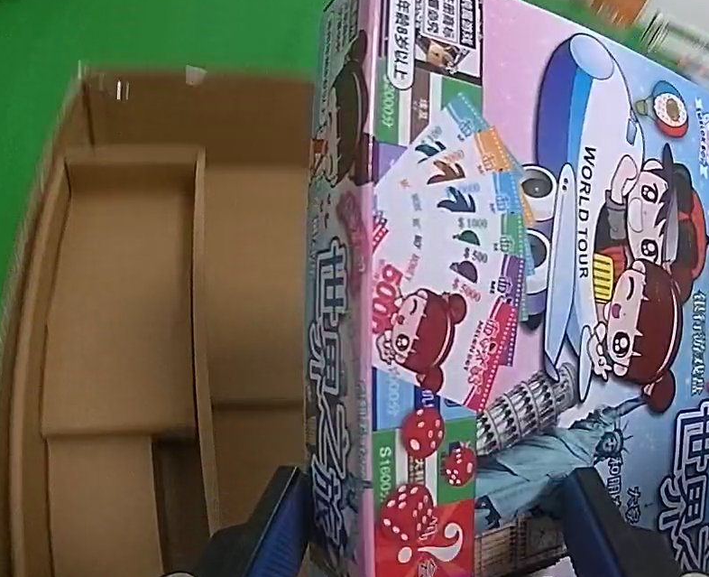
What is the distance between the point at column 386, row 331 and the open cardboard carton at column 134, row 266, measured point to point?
18.5 cm.

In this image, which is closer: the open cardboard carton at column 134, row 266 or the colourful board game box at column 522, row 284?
The colourful board game box.

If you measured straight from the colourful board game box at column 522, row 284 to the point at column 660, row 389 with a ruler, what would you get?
4.7 cm.

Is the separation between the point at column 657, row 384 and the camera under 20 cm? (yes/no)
Yes.

